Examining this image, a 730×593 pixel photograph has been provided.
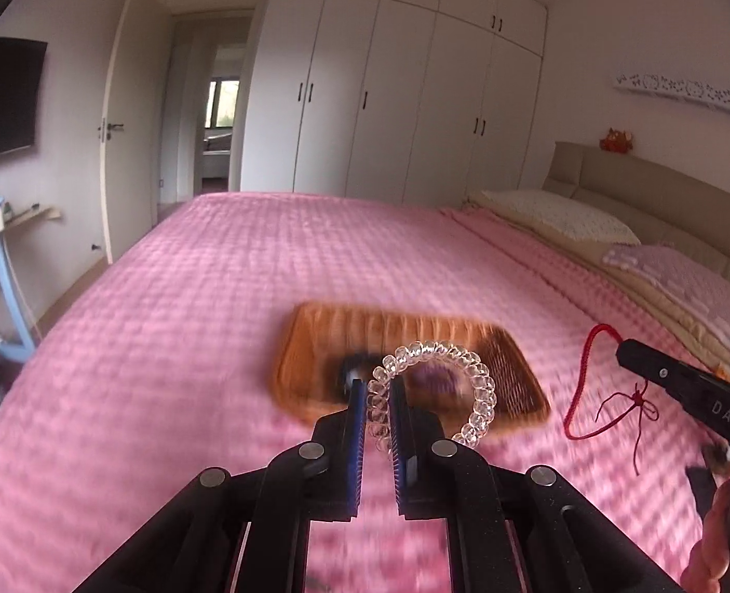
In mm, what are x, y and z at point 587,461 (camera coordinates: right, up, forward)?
(273, -201, 284)

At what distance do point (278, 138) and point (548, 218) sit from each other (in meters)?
1.620

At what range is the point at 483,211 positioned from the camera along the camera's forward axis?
1.459 meters

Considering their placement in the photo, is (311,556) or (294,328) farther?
(294,328)

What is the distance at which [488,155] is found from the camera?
2143 millimetres

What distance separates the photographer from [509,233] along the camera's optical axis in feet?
3.913

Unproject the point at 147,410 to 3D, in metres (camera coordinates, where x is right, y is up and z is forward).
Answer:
(-0.237, -0.119, 0.271)

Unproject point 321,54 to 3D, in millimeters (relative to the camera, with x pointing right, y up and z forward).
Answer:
(-294, 1541, 1591)

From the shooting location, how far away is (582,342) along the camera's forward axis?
552 millimetres

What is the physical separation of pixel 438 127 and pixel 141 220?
8.144 ft

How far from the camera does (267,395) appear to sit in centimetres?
33.3

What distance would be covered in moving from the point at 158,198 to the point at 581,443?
4.177m

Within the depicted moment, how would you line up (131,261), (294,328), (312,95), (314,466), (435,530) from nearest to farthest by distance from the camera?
1. (314,466)
2. (435,530)
3. (294,328)
4. (131,261)
5. (312,95)

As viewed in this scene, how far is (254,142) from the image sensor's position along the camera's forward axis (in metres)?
1.783

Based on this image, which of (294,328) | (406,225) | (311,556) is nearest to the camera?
(311,556)

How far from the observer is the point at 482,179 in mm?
2230

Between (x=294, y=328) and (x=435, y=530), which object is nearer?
(x=435, y=530)

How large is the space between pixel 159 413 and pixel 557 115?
104.72 inches

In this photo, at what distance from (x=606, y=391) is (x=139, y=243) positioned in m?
1.072

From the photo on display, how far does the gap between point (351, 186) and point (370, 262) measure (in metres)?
1.524

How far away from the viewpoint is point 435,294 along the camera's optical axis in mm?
633

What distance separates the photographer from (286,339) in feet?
1.106

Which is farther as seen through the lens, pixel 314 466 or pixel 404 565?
pixel 404 565
